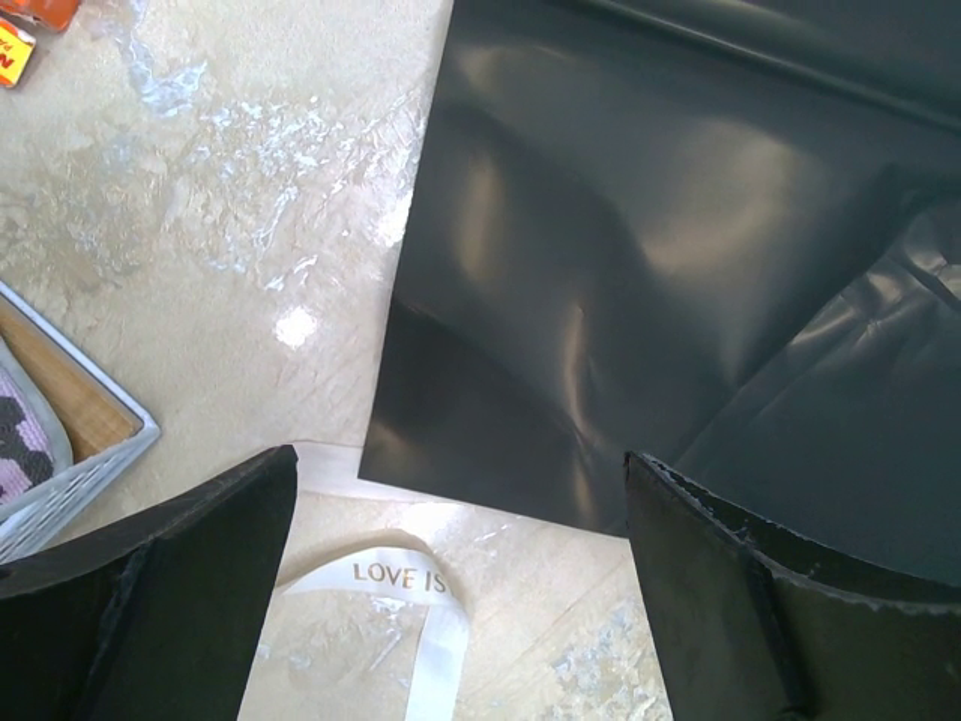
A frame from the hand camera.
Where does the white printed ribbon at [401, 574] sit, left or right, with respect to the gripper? left
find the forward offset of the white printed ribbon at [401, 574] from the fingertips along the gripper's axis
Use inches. approximately 1.4in
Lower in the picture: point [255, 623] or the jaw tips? point [255, 623]
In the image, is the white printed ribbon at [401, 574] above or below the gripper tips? below
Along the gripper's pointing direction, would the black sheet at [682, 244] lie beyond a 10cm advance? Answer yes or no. yes
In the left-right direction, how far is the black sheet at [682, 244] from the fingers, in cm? right: 10.9cm
